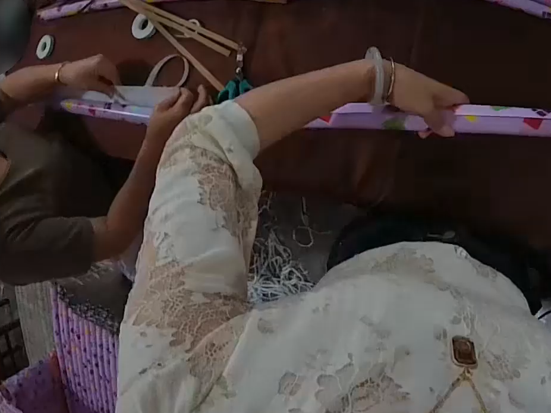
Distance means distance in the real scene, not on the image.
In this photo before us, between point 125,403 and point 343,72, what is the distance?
1.100ft

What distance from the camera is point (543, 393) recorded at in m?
0.171

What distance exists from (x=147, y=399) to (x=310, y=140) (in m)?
0.504

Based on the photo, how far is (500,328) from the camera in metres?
0.225

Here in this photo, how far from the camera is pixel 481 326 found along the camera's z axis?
0.230 metres

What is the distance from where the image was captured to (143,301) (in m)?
0.218

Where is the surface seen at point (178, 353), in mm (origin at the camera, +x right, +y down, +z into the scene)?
(-58, 82, 191)

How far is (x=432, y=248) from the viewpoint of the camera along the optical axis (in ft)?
1.175

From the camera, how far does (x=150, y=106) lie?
642mm

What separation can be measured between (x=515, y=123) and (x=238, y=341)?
380 mm

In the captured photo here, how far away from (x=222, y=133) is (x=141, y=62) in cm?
44.2

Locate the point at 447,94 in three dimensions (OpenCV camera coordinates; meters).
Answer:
(0.193, -0.129, 0.368)

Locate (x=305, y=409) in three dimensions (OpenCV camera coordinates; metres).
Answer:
(0.011, 0.105, 0.168)

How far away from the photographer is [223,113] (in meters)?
0.328

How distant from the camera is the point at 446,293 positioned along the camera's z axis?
0.255 m

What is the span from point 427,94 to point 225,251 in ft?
0.893

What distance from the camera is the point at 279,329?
8.29 inches
